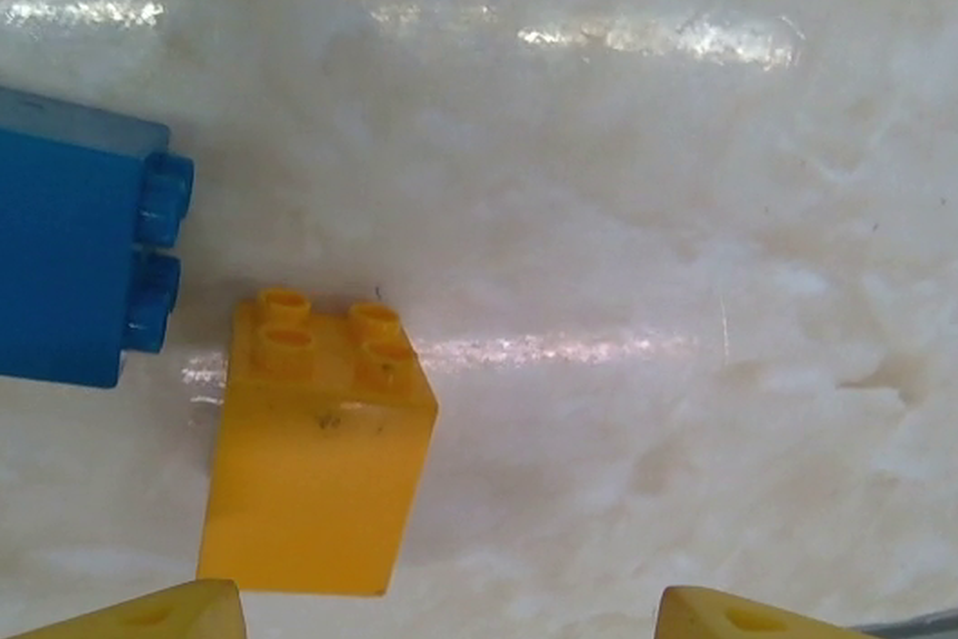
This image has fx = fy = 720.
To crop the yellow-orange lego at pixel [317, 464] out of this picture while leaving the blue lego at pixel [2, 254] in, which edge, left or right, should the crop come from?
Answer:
right
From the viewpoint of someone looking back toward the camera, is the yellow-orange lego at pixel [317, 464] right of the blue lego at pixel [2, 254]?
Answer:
no
